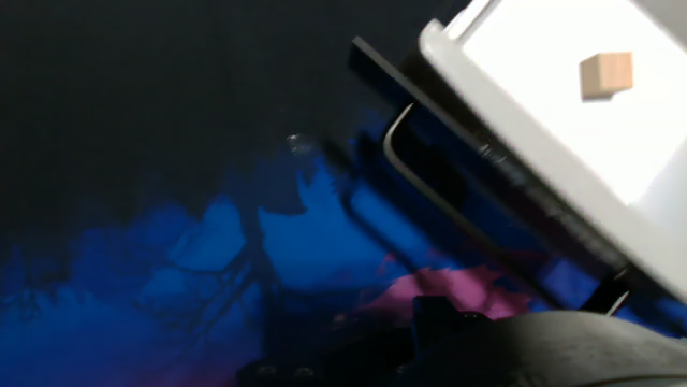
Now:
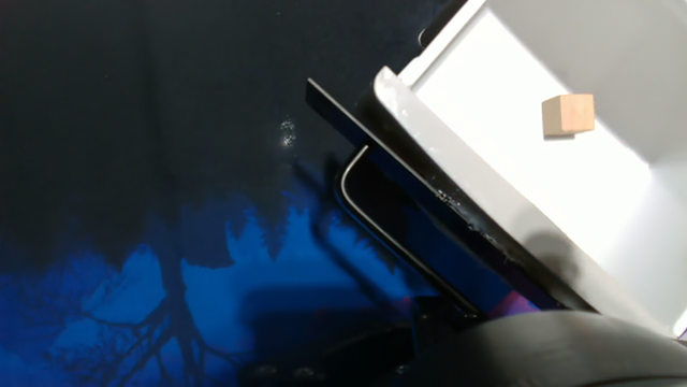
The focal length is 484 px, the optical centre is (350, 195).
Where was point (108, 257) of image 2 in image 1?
[190, 208]
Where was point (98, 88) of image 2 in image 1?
[170, 47]
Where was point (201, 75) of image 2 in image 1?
[266, 31]
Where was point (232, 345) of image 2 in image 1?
[309, 289]
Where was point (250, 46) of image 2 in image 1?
[311, 0]
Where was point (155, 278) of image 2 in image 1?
[234, 228]
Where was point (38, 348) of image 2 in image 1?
[128, 298]
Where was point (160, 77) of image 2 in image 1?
[228, 35]
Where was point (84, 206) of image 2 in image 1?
[164, 161]
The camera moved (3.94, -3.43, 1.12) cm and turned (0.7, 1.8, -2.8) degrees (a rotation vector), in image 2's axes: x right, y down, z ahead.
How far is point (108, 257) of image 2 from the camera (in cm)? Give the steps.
In image 1: (190, 208)
Lens distortion: small
Without the rotation = (190, 208) rotated by (-0.7, -1.8, 2.8) degrees = (172, 206)
Shift in x = 172 - 108 = 64 px
Pixels from centre = 172 - 350 = -178 px
Depth = (focal length * move right - pixels from centre * move ahead) / shift = (484 * 3.94 - (-178) * 1.12) / 64 = (1906.96 - (-199.36)) / 64 = 2106.32 / 64 = 32.9 cm
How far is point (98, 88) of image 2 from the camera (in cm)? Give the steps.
In image 1: (170, 47)
Lens distortion: small
Without the rotation = (170, 47) rotated by (-0.7, -1.8, 2.8) degrees = (161, 43)
Shift in x = 161 - 98 = 63 px
Pixels from centre = 161 - 350 = -189 px
Depth = (focal length * move right - pixels from centre * move ahead) / shift = (484 * 3.94 - (-189) * 1.12) / 63 = (1906.96 - (-211.68)) / 63 = 2118.64 / 63 = 33.6 cm
